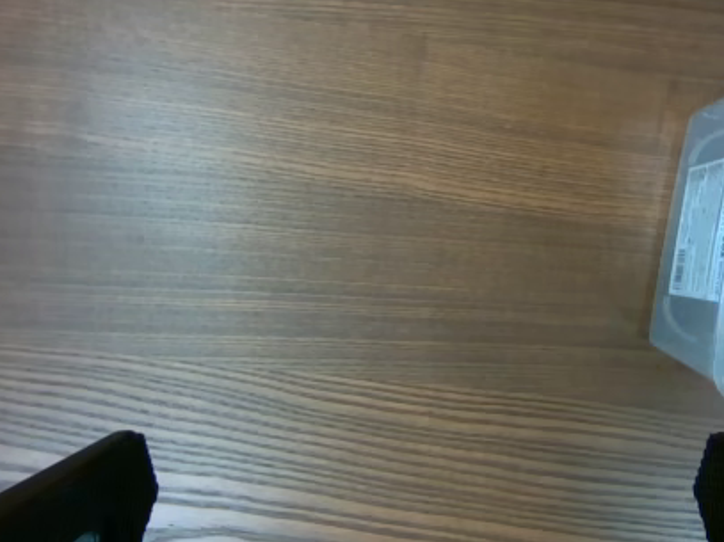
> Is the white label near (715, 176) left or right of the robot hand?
right
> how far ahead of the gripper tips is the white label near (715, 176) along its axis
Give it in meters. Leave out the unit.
0.249
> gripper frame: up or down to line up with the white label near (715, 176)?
down
